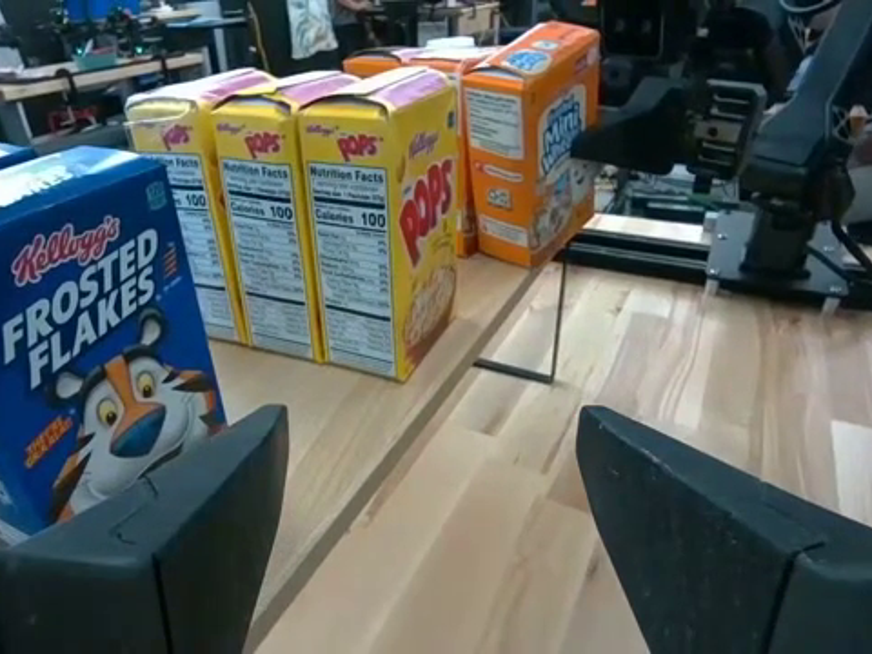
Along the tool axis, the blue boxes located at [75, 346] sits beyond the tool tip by 4.9 cm.
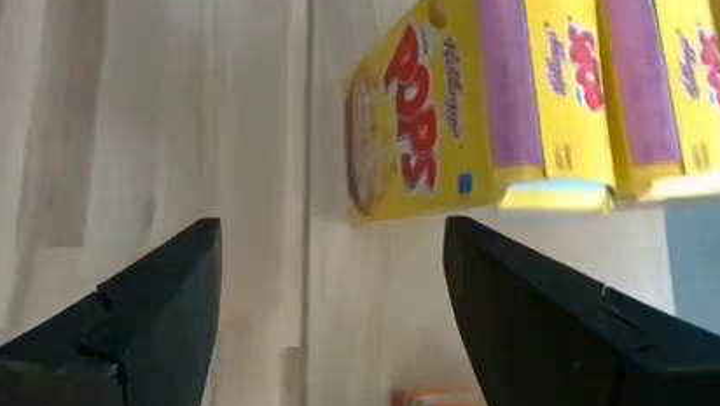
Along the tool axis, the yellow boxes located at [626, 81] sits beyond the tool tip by 6.0 cm.
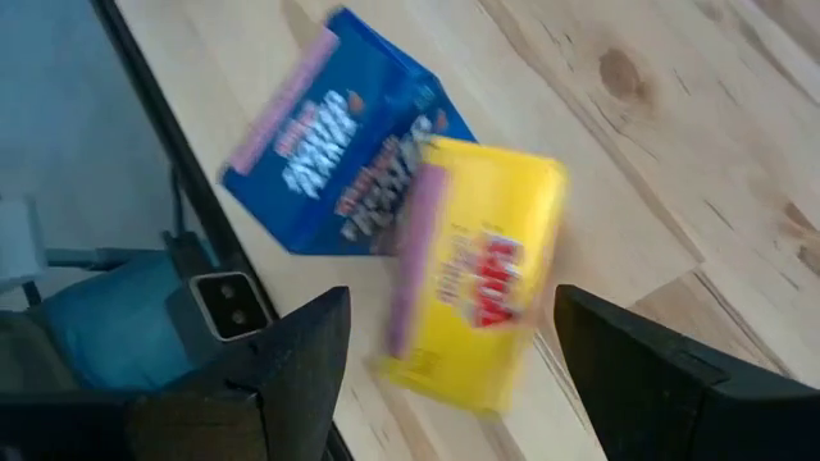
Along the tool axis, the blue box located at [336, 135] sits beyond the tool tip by 3.2 cm.
